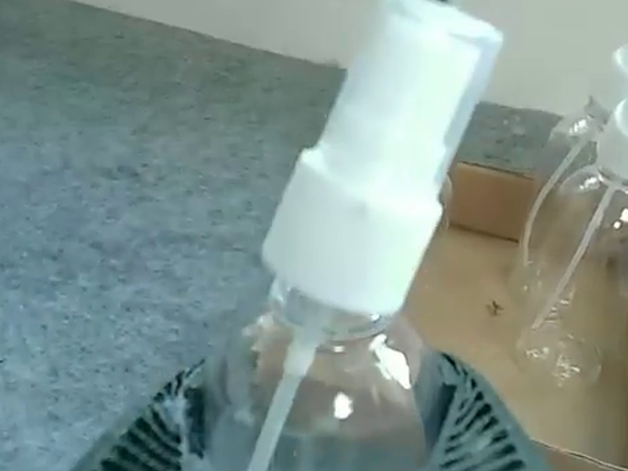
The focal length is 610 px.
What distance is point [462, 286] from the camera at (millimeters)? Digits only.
311
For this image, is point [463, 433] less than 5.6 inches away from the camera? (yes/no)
Yes.
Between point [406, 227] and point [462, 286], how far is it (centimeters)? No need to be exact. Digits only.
23
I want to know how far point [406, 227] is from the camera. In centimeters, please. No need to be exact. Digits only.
9
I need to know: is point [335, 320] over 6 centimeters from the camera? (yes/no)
Yes.
